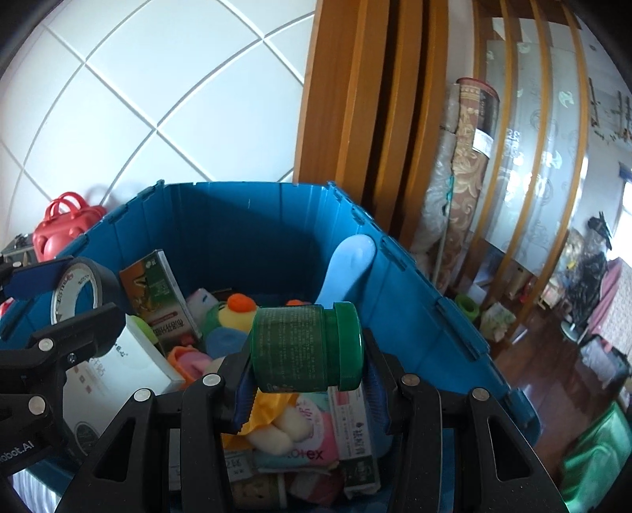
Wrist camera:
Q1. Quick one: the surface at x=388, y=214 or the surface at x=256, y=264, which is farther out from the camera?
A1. The surface at x=388, y=214.

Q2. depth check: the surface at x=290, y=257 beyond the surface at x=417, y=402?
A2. Yes.

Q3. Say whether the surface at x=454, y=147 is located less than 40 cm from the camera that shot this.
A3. No.

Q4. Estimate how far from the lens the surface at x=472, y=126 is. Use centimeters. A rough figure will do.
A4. 69 cm.

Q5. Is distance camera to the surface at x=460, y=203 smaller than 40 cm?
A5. No.

